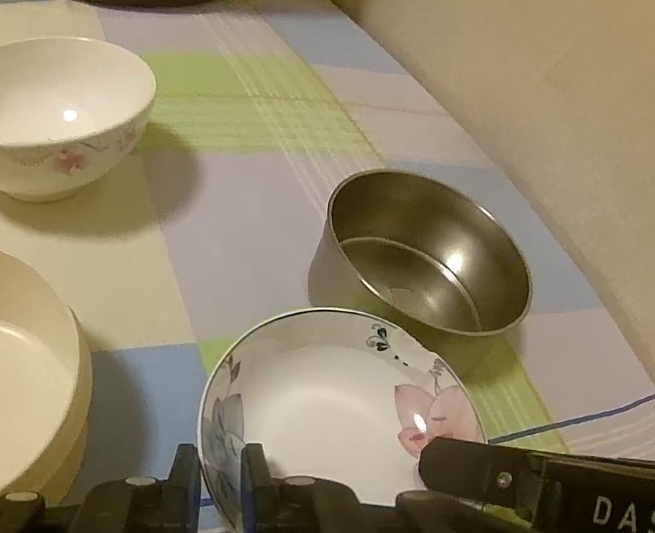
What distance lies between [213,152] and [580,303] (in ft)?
0.89

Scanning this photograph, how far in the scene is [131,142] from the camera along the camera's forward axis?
0.26 metres

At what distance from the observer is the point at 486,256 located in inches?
11.92

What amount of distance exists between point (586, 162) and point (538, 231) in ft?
0.22

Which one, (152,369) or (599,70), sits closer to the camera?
(152,369)

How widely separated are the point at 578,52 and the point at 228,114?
10.80 inches

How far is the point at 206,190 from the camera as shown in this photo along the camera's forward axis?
0.32 metres

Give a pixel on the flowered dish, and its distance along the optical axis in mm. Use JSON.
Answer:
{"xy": [333, 416], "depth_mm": 193}

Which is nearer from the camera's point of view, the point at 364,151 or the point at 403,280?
the point at 403,280

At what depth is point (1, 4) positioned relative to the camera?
44.2 centimetres

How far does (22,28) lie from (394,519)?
50.8cm

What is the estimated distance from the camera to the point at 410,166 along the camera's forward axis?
1.330 feet

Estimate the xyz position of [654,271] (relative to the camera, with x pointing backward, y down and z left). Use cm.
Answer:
(-33.8, -0.3, -23.4)

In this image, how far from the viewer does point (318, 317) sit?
19.6 cm

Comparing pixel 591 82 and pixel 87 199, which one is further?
pixel 591 82

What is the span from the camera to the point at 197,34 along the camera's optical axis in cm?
47.0

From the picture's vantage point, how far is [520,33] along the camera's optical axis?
41.8cm

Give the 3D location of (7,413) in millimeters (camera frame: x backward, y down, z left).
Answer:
(-185, 57, 125)
